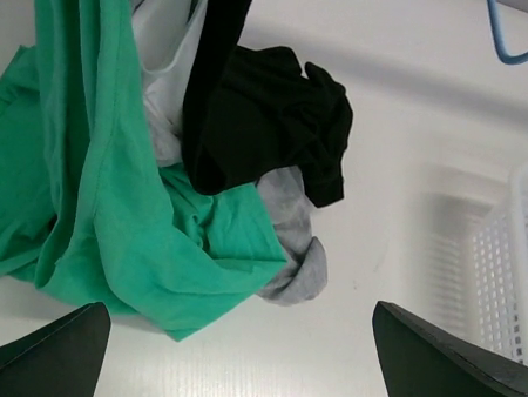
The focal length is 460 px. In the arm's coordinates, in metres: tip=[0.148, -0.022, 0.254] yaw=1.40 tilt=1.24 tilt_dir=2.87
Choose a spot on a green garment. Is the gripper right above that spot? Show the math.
Green garment: at (101, 204)
Where the gripper would land: (158, 378)
Offset right in the picture ≈ -0.050 m
Offset up in the picture ≈ 0.067 m
Picture right, in the arm's axes = (cos(yaw), sin(yaw)) = (cos(1.40), sin(1.40)) = (0.170, 0.985)
Picture up, in the arm's axes = (-sin(yaw), cos(yaw)) = (-0.985, 0.170)
Move = offset right × picture right + offset up × picture up = -0.050 × (0.170, 0.985) + 0.067 × (-0.985, 0.170) = (-0.074, -0.038) m
New position = tip + move = (0.148, -0.022) + (-0.074, -0.038) = (0.074, -0.060) m
Distance to move = √((-0.074)² + (-0.038)²) = 0.083 m
Lined up (within 0.02 m)? 0.083 ≥ 0.02, so no
